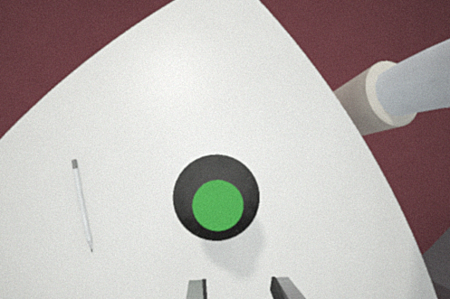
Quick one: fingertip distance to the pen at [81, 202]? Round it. Roughly 29 centimeters
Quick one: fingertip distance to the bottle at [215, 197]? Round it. Roughly 7 centimeters
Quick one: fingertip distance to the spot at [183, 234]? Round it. Roughly 25 centimeters
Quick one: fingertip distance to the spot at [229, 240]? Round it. Roughly 25 centimeters
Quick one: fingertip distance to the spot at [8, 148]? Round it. Roughly 39 centimeters
